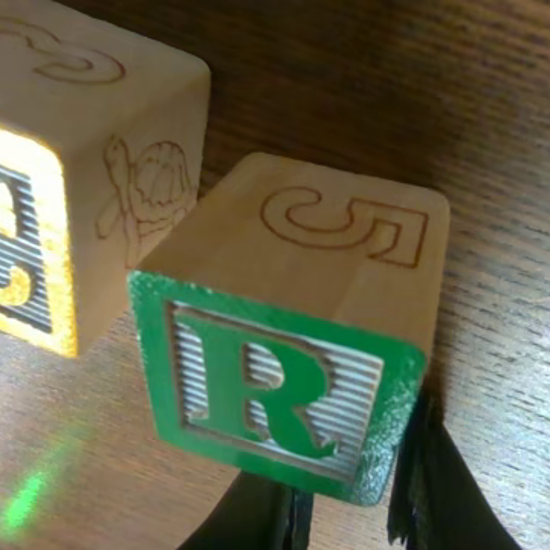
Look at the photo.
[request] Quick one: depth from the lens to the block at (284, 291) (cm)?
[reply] 4.9 centimetres
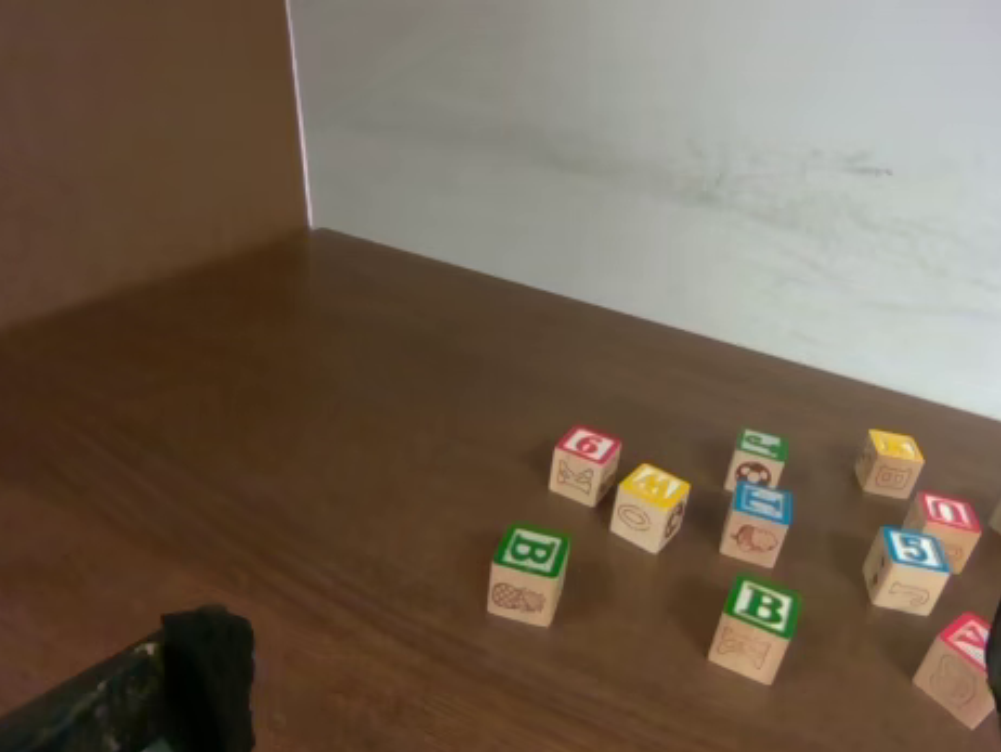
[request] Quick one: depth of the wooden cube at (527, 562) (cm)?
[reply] 31.0 centimetres
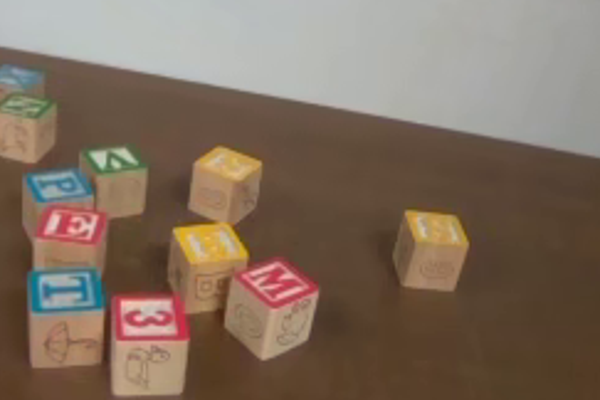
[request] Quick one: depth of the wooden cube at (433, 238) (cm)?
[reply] 42.4 centimetres
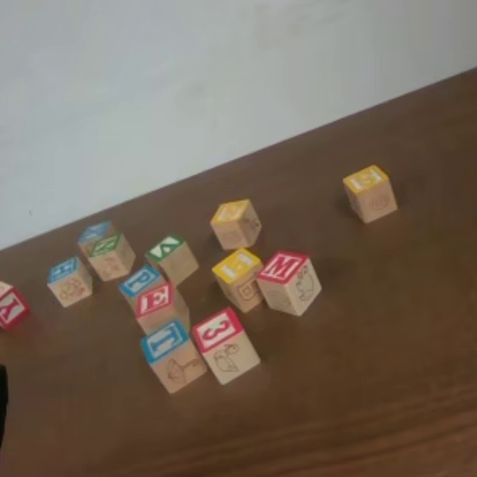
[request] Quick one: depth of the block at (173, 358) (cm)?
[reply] 34.2 centimetres
